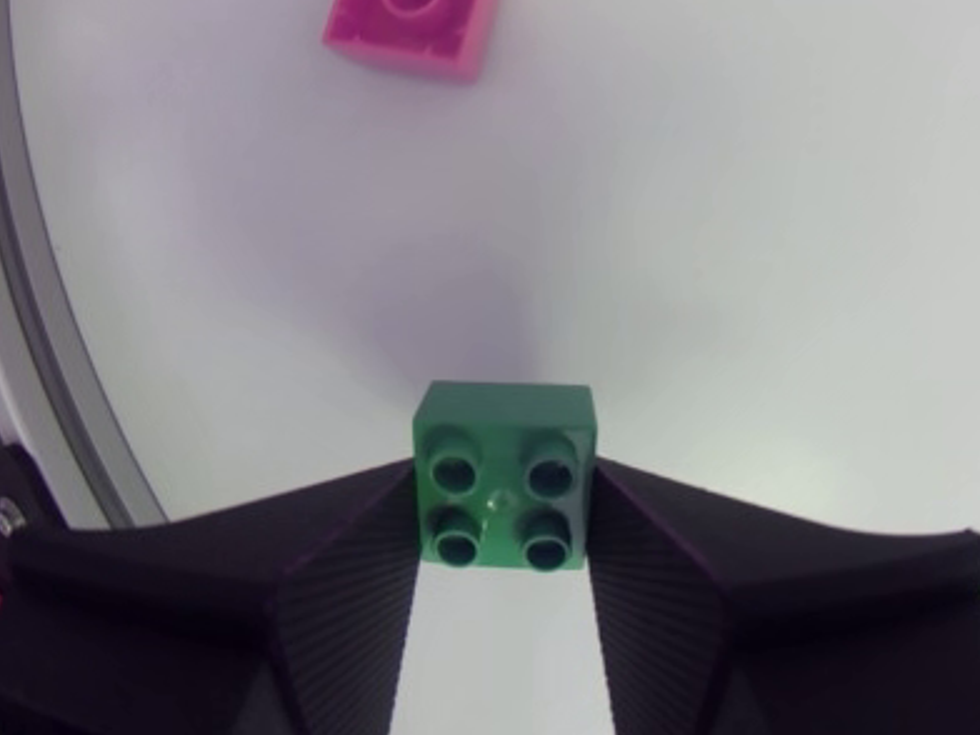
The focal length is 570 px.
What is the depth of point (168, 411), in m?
0.148
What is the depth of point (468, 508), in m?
0.097
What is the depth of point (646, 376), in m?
0.134
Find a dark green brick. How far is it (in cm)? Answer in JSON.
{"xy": [506, 473], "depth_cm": 9.6}
